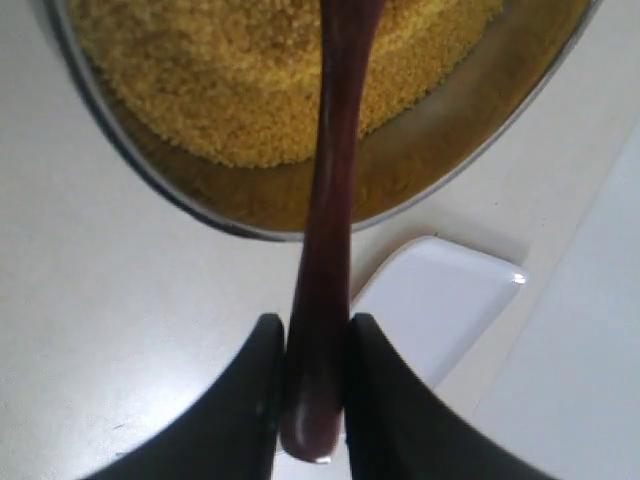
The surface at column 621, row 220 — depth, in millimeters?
about 459 millimeters
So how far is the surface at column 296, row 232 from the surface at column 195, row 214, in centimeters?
about 3.1 centimeters
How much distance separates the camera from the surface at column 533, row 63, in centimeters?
about 14.5 centimeters
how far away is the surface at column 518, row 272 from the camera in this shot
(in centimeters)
about 44.9 centimeters
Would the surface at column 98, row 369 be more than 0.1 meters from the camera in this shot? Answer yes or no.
yes
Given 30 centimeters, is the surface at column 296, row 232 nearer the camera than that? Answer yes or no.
yes
